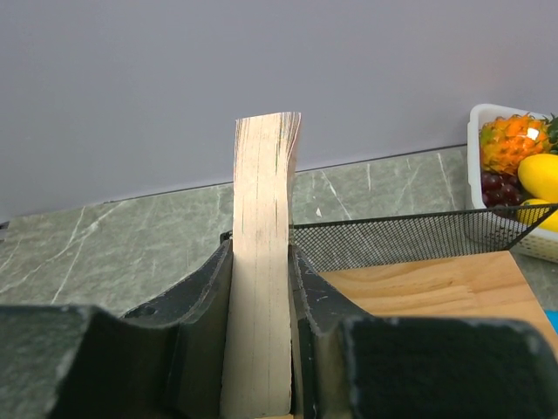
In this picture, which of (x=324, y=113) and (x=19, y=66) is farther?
(x=324, y=113)

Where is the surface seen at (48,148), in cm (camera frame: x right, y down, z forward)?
(-31.6, -8.6, 46.4)

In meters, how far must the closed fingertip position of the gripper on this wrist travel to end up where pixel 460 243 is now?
0.27

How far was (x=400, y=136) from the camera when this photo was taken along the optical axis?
2.080 feet

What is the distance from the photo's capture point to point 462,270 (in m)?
0.34

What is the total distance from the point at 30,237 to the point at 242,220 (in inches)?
21.54

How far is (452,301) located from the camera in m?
0.32

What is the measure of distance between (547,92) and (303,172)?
466 mm

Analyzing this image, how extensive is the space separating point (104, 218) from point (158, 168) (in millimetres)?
122

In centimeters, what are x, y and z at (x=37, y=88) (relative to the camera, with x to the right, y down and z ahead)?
(-27.9, -14.2, 39.0)

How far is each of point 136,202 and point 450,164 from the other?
58.4 centimetres

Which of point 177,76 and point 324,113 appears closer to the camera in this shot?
point 177,76

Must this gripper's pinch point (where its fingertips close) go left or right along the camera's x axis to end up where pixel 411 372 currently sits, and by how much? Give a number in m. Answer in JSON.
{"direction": "right", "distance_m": 0.018}

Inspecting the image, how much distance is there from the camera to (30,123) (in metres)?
0.42

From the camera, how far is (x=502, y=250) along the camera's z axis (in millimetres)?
366

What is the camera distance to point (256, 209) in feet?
0.46

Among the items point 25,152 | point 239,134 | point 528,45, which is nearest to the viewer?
point 239,134

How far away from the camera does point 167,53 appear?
0.40 meters

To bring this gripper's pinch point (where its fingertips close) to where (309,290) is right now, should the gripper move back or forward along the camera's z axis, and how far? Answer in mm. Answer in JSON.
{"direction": "back", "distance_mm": 56}

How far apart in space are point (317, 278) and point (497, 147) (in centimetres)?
57.0

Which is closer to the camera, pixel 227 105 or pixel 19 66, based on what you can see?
pixel 19 66

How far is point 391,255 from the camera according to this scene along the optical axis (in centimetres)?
34.4

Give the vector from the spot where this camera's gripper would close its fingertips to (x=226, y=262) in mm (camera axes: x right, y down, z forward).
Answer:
(-12, 0, -29)

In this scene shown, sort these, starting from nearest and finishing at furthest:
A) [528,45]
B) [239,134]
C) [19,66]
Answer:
1. [239,134]
2. [19,66]
3. [528,45]

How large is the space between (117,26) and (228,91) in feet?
0.50

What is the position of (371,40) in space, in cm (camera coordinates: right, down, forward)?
(12.5, -22.7, 44.9)

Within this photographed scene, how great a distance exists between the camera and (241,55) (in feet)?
1.39
